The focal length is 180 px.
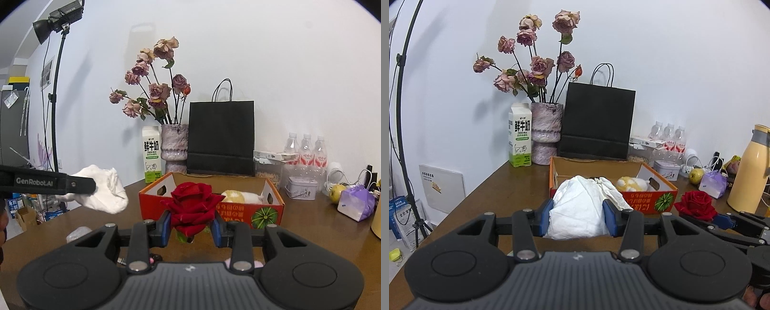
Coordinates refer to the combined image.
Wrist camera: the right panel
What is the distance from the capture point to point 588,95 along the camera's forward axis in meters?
0.620

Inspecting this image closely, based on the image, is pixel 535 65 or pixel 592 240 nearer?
pixel 592 240

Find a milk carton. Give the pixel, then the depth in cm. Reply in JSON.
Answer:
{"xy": [520, 136], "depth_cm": 61.6}

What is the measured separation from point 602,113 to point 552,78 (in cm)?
26.8

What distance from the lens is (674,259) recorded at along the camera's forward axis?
0.051m

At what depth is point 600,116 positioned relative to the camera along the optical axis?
0.636 metres

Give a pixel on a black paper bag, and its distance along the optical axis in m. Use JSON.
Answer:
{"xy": [597, 124], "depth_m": 0.644}

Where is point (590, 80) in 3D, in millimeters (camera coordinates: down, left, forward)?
(-329, -49, 699)

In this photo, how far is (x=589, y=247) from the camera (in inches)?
11.96

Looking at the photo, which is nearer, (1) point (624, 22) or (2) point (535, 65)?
(2) point (535, 65)

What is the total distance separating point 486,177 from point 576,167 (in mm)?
545

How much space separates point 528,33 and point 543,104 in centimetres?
26.7

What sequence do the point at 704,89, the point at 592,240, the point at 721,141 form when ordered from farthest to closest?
the point at 721,141 → the point at 704,89 → the point at 592,240

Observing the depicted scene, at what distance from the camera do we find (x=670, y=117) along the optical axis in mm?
727

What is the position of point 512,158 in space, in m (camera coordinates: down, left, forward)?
(-0.003, 0.242, 0.626)

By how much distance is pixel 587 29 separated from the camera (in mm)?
630

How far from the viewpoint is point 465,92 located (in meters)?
0.718

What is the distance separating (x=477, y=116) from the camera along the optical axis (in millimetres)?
755

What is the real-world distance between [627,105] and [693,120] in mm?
393
